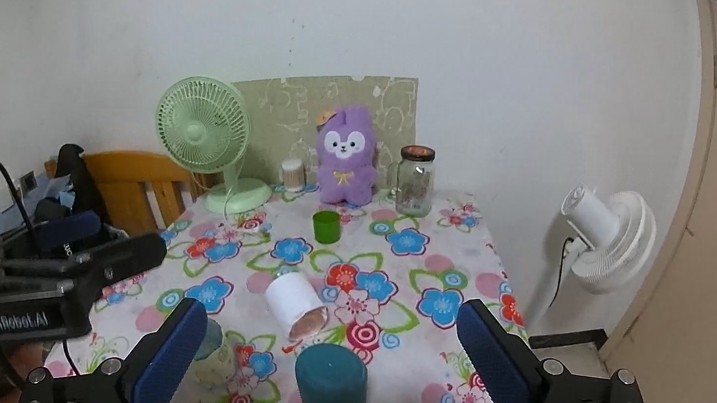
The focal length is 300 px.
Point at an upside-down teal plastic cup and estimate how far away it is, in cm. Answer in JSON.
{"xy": [332, 389], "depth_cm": 21.5}
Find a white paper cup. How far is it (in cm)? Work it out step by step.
Position in the image: (296, 304)
Edge pixels: (273, 316), (318, 295)
Size in pixels = sqrt((318 - 273)^2 + (316 - 295)^2) = 50 px
True size ≈ 6.4 cm
Distance from the camera = focal length * true size / size in pixels = 300 * 6.4 / 50 = 38.4 cm
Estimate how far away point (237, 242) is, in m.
0.59
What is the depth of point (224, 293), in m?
0.46
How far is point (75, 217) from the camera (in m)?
0.17
